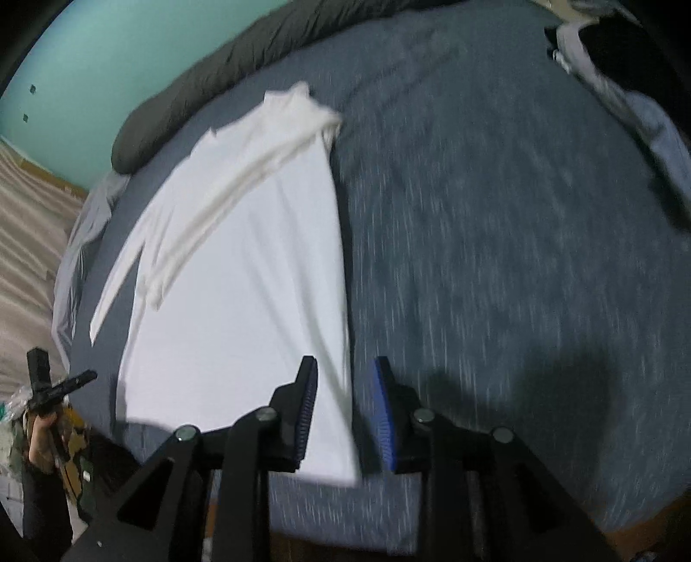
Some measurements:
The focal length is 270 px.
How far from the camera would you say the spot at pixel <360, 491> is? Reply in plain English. Depth: 154 mm.
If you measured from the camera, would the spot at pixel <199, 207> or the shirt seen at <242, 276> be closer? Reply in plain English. Should be the shirt seen at <242, 276>.
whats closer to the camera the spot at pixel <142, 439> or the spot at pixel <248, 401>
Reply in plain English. Pretty sure it's the spot at pixel <248, 401>.
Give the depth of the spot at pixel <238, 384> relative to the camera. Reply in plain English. 234 mm, roughly.
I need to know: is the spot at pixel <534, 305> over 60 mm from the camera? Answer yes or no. yes
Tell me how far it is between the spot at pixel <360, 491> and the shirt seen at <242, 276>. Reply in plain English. It's about 240 mm.
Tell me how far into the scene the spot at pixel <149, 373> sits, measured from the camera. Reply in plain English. The depth is 319 mm.
